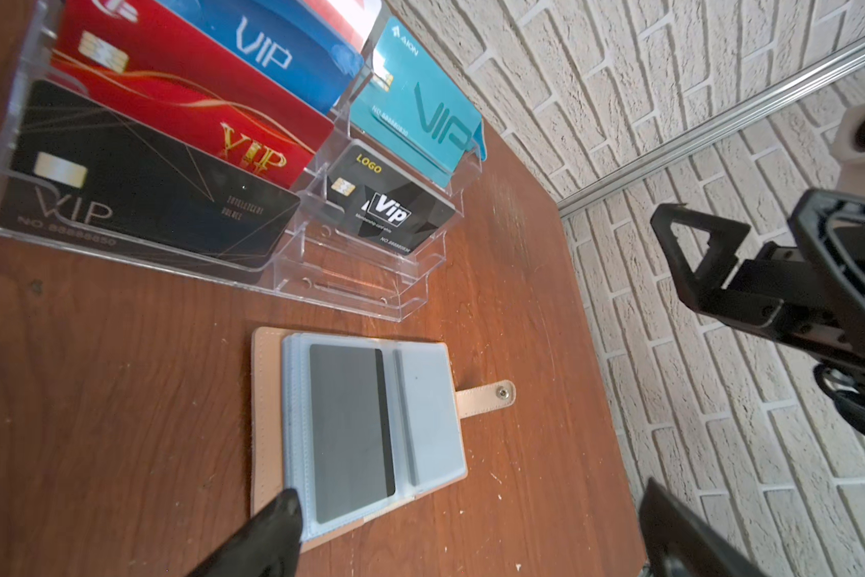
Relative to the gripper, is the grey rectangle at (351, 424) on the left side? Yes or no?
Yes
Quick one: in the image, is the grey rectangle at (351, 424) down or up from the blue VIP credit card at (412, 109)?
Down
Does the hand show up to the left of the blue VIP credit card at (412, 109) in the frame? Yes or no?
No
